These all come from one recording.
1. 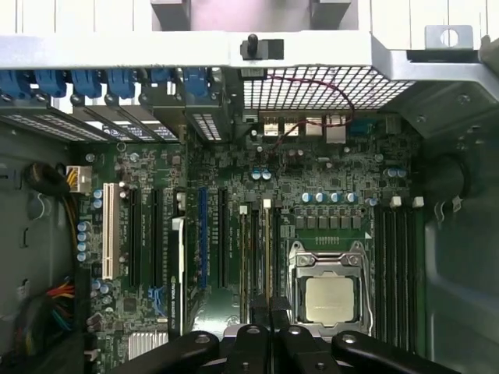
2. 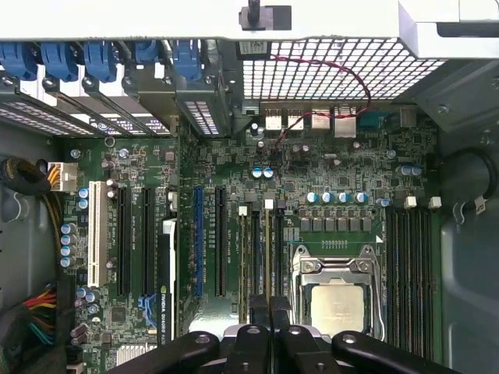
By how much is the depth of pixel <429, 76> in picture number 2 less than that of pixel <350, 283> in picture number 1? 3.7in
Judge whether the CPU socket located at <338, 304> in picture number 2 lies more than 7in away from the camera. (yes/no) yes
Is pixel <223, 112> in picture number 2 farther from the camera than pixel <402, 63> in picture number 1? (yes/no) yes
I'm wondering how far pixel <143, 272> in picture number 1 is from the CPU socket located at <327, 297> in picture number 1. 6.6in
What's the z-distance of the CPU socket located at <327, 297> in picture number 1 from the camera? 10.9in
